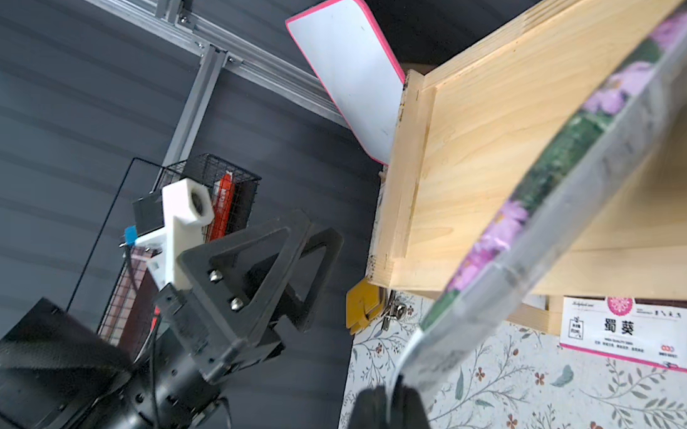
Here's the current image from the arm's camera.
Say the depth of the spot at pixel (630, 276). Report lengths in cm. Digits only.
16.8
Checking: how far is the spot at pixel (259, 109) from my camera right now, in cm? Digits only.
81.1
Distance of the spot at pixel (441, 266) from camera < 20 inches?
yep
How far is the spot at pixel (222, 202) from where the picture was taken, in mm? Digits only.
596
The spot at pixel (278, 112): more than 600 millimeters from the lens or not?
yep
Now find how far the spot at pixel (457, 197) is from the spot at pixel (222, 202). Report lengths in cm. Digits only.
39.4
